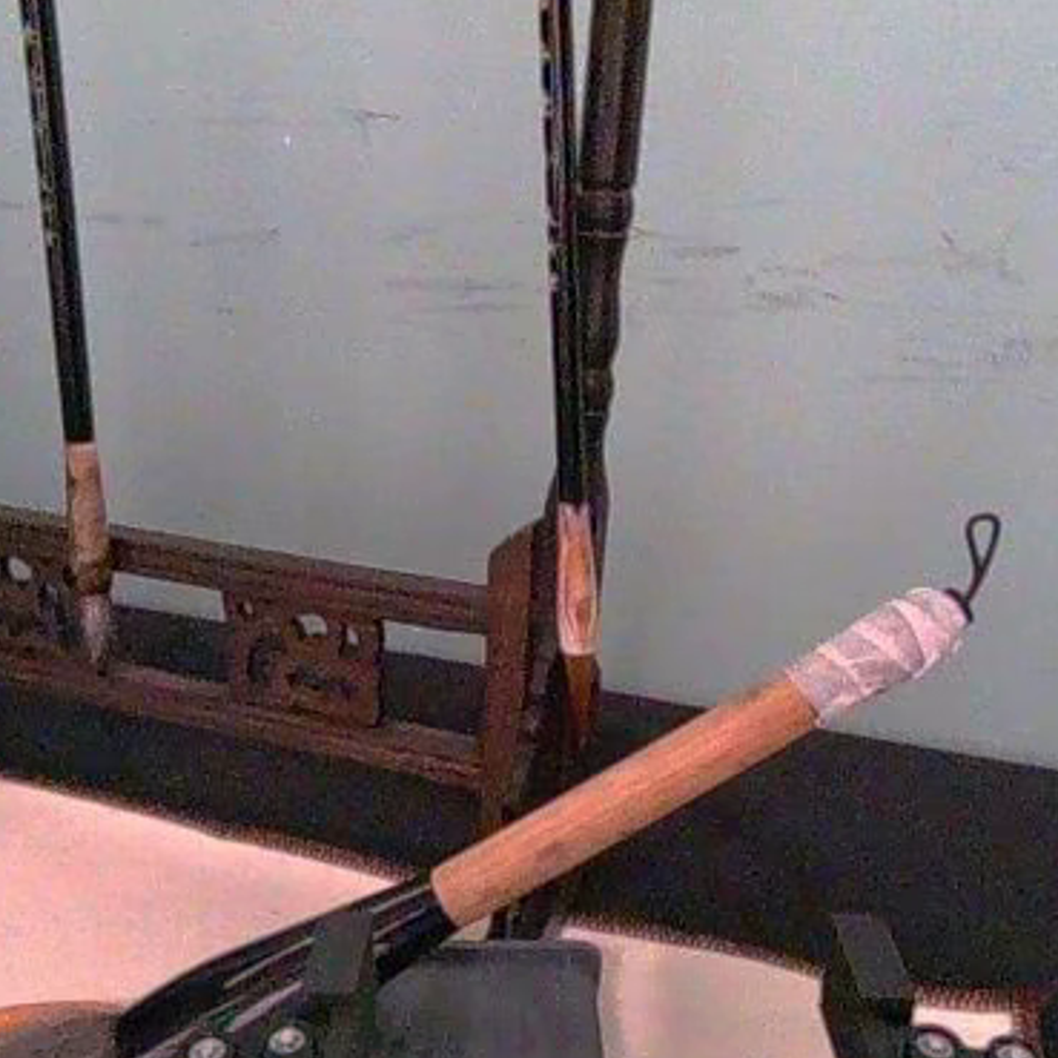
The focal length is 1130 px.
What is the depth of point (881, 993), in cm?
14.6
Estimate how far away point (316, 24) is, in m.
0.415
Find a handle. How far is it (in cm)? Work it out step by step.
Position in the image: (910, 635)
Edges: (440, 897), (962, 607)
Size in the image = sqrt((962 - 440)^2 + (897 - 607)^2) = 597 px
Real size: about 11.6 cm
Depth = focal length * real size / size in the image = 1130 * 11.6 / 597 = 22.0 cm
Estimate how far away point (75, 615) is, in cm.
32.9
